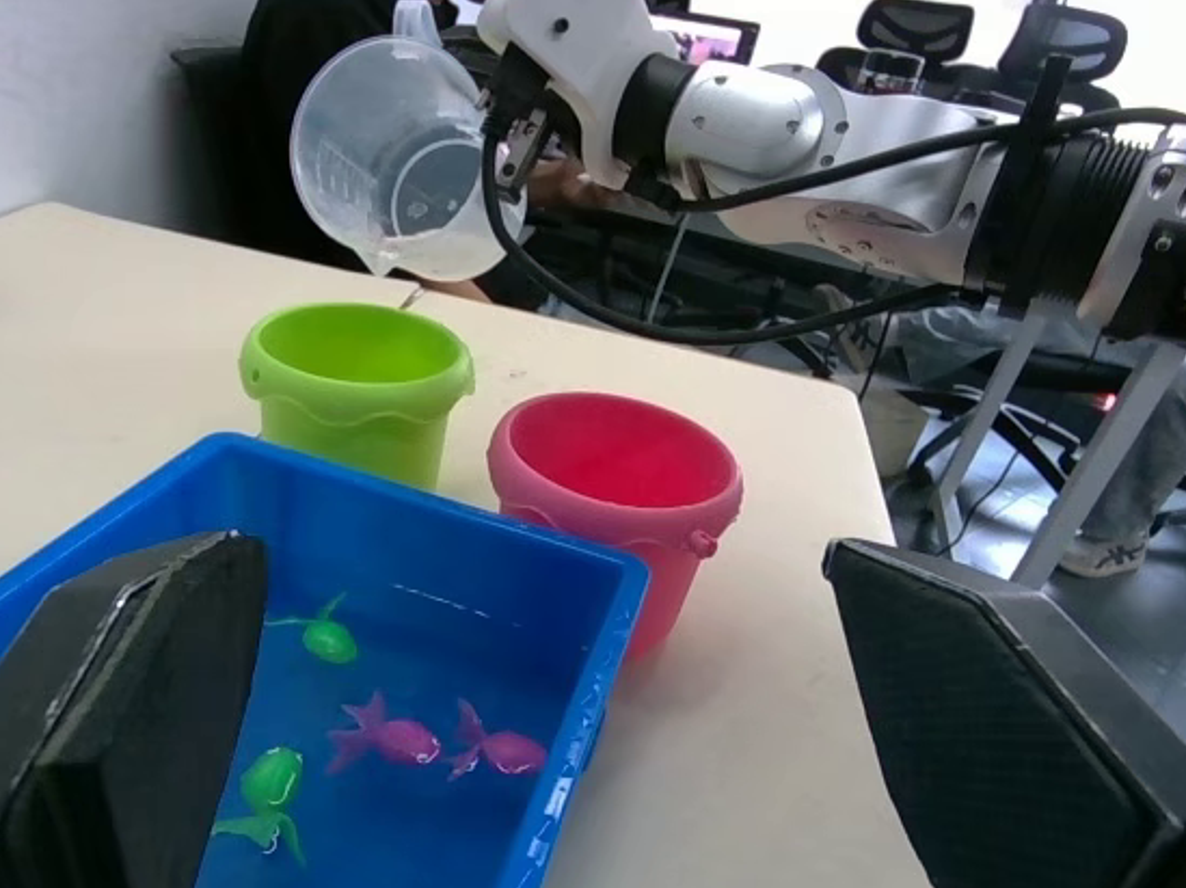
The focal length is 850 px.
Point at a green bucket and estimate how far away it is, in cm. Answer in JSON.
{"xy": [359, 385], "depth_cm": 35.6}
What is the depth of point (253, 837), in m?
0.247
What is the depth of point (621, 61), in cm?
30.7
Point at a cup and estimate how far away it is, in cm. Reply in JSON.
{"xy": [394, 167], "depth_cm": 37.3}
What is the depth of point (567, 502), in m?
0.313
